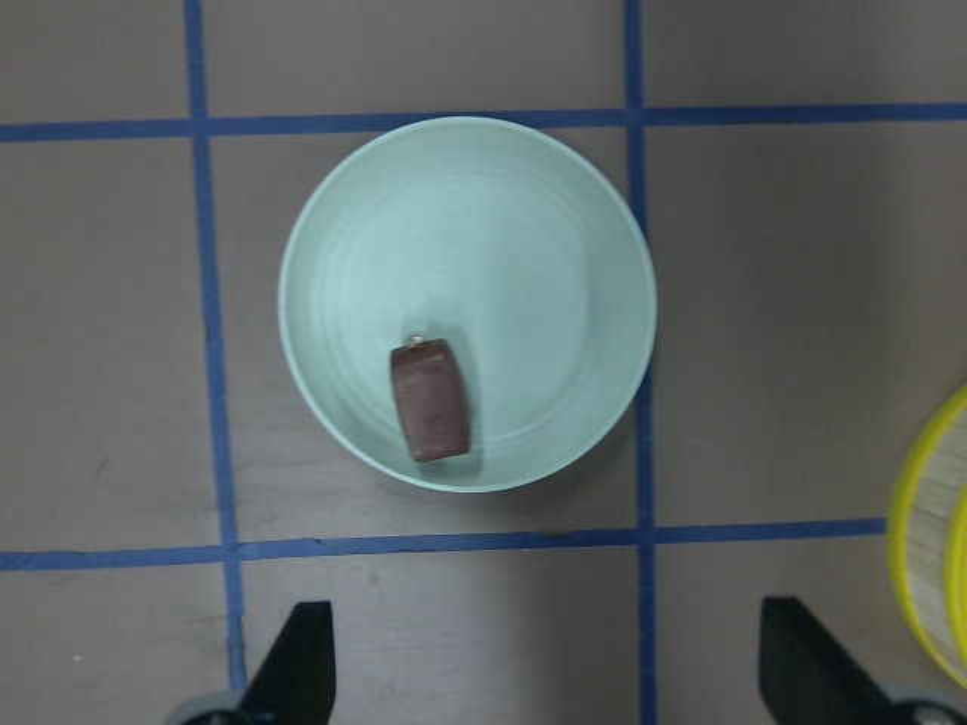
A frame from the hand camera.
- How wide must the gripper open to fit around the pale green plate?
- 0.200 m
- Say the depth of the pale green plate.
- 0.393 m
